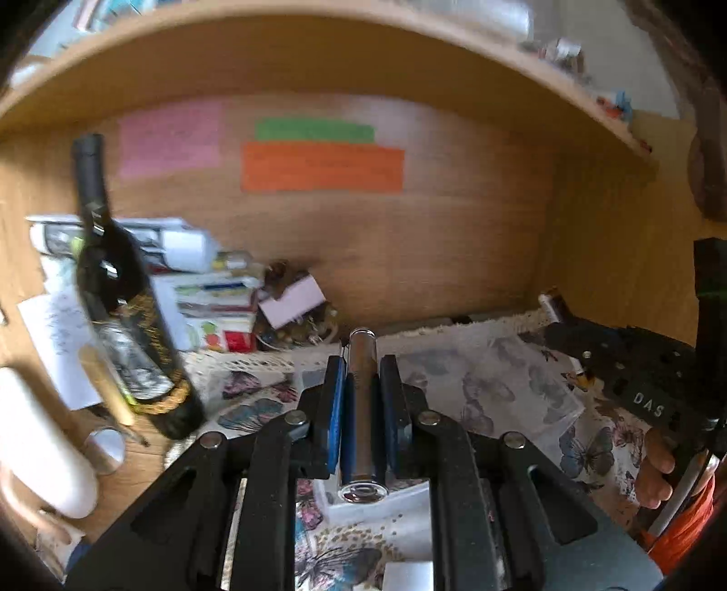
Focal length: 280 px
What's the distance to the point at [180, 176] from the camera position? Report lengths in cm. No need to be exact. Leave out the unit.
26

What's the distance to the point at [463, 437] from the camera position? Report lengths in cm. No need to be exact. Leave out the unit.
6

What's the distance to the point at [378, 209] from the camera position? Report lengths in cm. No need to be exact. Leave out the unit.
36

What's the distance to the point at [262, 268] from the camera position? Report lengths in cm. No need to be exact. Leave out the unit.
31

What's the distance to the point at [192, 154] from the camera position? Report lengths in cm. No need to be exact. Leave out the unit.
26

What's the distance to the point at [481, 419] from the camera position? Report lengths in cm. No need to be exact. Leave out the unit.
27

